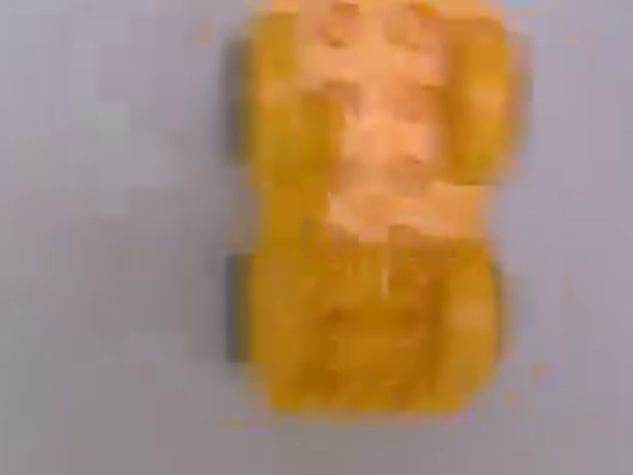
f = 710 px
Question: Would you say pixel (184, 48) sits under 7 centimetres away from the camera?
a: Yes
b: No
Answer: b

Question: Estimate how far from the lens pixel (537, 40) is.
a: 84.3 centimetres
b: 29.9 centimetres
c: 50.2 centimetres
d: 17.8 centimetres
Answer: d

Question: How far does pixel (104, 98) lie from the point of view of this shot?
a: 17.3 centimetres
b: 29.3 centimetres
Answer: a

